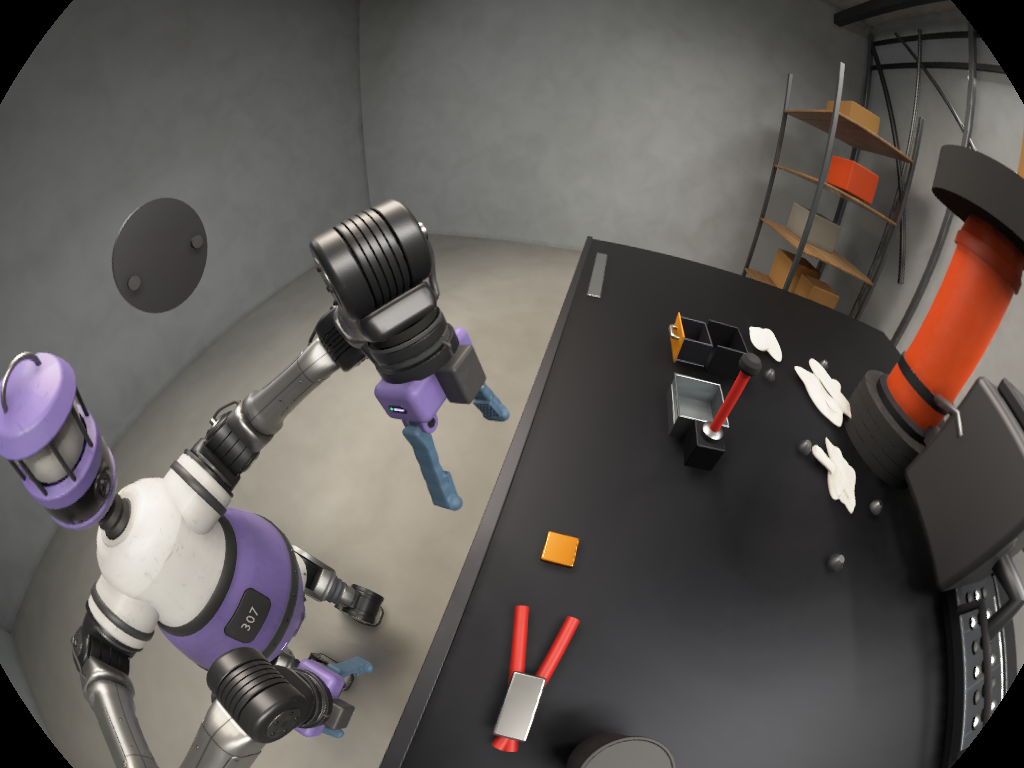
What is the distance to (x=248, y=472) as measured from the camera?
5.415ft

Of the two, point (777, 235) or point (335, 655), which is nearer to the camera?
point (335, 655)

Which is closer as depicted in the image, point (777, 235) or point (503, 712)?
point (503, 712)

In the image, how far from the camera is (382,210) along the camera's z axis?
0.653 ft

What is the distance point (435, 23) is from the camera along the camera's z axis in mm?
2521

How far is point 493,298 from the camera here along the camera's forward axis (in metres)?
3.144

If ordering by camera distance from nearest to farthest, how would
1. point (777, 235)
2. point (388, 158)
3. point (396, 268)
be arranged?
point (396, 268)
point (777, 235)
point (388, 158)

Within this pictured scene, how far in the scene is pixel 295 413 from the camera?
6.637 ft

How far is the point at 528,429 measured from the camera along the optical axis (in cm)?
89.9

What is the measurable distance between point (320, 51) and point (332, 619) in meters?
5.331

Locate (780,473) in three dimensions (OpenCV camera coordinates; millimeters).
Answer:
(779, 260, 790)

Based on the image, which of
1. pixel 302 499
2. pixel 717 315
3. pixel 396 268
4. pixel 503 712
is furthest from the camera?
pixel 302 499

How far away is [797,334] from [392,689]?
2.468 meters

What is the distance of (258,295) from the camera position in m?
3.089

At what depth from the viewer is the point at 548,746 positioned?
36.8 cm

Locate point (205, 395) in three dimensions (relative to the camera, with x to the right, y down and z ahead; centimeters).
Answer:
(-248.5, 9.3, 208.9)

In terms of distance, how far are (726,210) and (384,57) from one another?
4663 millimetres

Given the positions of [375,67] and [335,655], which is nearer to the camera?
[335,655]

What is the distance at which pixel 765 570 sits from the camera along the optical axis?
23.22 inches

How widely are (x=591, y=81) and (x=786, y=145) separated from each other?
7.548 feet

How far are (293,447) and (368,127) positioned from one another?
4342mm

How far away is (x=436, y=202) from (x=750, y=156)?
396.8 centimetres

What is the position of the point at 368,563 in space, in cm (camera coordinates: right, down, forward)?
(-65.7, 82.1, 137.3)
